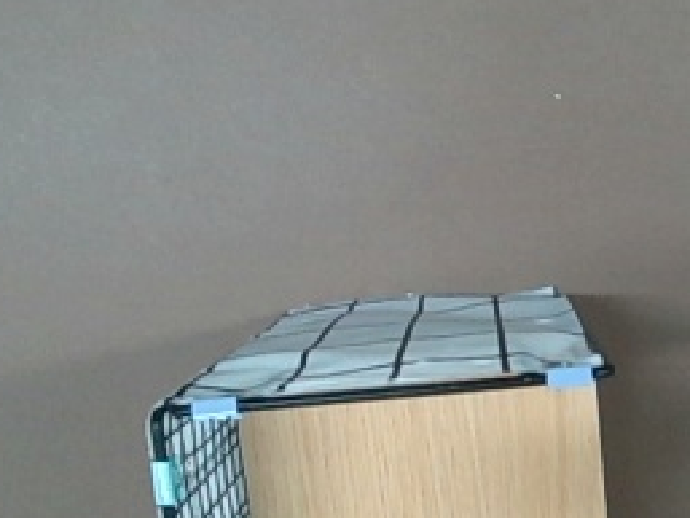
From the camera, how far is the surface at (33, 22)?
Estimated at 59.8 centimeters.
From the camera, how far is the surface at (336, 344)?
Estimated at 47.0 centimeters.
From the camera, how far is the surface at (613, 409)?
Estimated at 56.4 centimeters.
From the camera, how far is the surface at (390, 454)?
Estimated at 38.8 centimeters.
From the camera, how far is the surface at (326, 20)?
Estimated at 57.5 centimeters.
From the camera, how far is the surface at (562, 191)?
Estimated at 56.3 centimeters.
